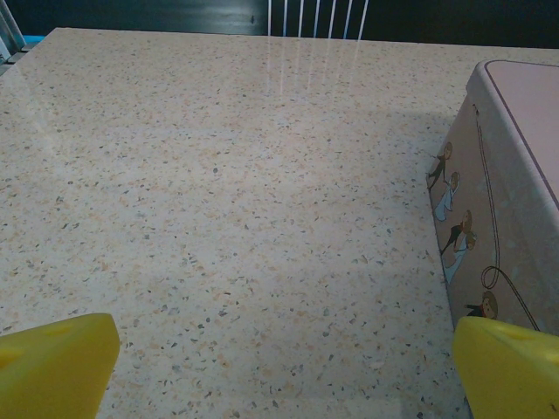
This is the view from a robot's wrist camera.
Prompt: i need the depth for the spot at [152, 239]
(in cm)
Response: The camera is 20.4 centimeters from the spot at [152, 239].

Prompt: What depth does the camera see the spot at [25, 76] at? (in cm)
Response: The camera is 32.6 centimeters from the spot at [25, 76].

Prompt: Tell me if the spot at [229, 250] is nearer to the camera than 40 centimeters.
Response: yes

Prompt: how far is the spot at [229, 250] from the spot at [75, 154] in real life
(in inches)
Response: The distance is about 5.8 inches.

